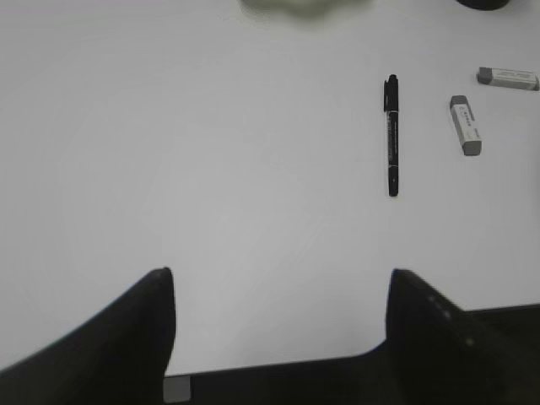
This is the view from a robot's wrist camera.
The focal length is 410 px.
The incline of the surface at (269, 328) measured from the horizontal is 0 deg.
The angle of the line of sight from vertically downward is 26 deg.
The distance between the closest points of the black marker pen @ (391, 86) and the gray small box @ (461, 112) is 5.1 cm.
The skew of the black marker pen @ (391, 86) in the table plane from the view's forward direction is 6 deg.
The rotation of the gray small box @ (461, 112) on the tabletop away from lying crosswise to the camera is 86 deg.
